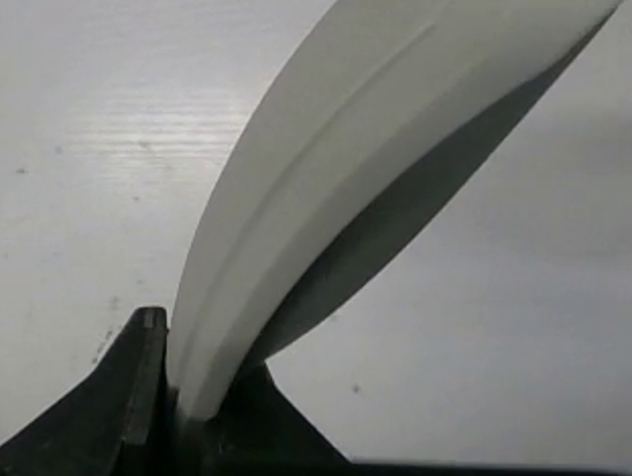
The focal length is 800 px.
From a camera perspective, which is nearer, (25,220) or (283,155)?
(283,155)

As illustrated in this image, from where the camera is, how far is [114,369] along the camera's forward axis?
107 mm

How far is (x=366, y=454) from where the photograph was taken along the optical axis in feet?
1.364

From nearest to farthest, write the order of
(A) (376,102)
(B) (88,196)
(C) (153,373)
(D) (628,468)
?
(A) (376,102) < (C) (153,373) < (D) (628,468) < (B) (88,196)

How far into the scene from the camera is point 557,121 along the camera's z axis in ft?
1.288

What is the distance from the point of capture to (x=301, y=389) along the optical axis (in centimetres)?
41.9

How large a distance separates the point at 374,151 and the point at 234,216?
1.9 centimetres

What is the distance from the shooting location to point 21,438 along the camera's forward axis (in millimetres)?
83

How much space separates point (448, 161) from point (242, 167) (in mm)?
24

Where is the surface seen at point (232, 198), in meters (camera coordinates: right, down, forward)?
(-0.010, -0.005, 0.094)

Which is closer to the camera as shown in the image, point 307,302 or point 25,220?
point 307,302

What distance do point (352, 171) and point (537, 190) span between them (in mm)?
329

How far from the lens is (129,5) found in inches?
16.60

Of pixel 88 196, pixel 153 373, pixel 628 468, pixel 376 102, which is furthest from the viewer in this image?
pixel 88 196

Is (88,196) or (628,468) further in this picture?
(88,196)

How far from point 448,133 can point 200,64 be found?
0.353 metres

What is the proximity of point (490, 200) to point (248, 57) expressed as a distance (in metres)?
0.141

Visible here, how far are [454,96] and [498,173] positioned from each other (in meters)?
0.328

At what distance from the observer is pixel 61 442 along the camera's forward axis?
8.2cm

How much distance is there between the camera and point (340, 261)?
3.87 inches

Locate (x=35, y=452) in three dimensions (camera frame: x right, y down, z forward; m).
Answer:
(-0.029, 0.022, 0.079)

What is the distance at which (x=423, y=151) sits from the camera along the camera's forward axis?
82 mm

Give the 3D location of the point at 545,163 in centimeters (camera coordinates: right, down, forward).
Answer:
(10.8, -3.5, 39.4)
